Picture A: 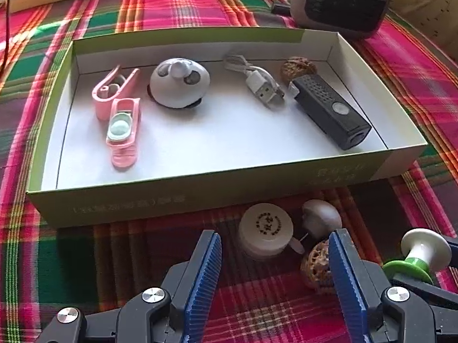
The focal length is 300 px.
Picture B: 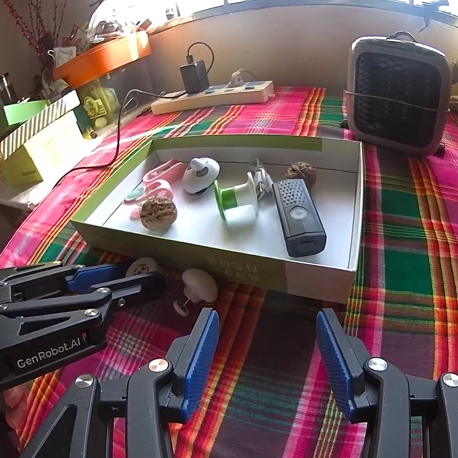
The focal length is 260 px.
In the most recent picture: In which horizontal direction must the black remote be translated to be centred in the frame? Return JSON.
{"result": "left"}

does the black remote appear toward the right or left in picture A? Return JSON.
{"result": "right"}

